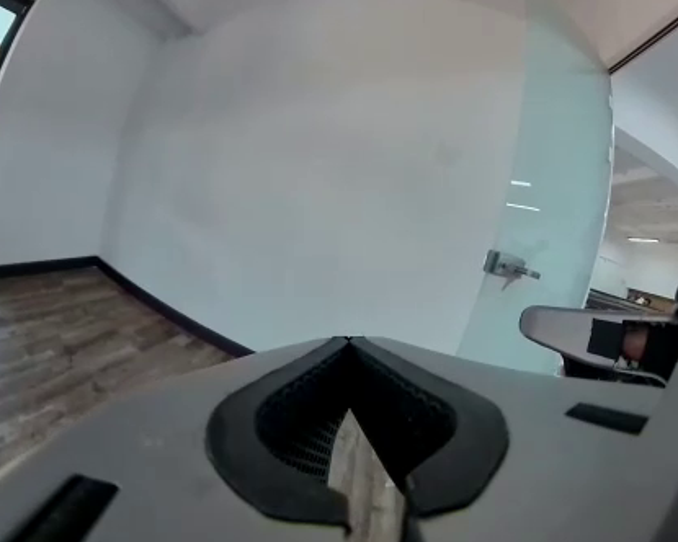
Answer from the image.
In terms of depth, which comes first from the camera: the spot at pixel (208, 294) or the spot at pixel (396, 119)?
spot at pixel (396, 119)
What's the distance from my viewpoint to the door at (559, 195)? Answer in cm.
78
Depth to the spot at pixel (433, 208), please. Answer in cm.
114
Is the camera more than 300 centimeters away from the spot at pixel (321, 97)?
No.
